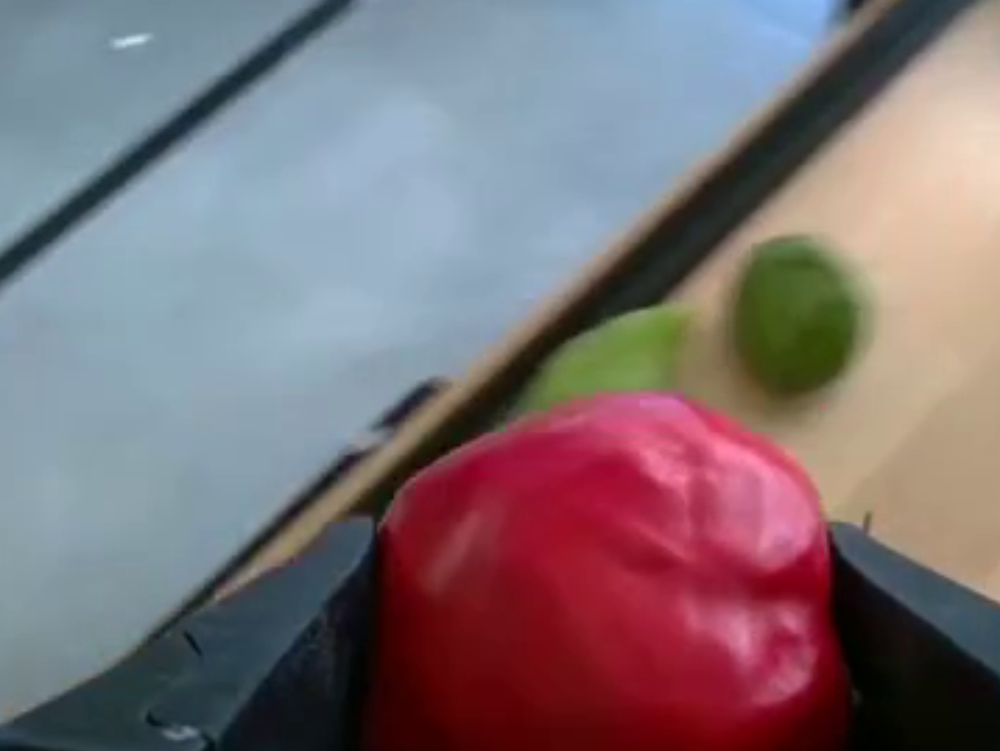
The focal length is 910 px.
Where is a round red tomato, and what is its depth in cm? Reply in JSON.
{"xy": [604, 651], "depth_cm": 7.9}
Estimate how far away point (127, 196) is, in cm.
164.8
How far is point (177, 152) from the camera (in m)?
1.677
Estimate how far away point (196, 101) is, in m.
1.754
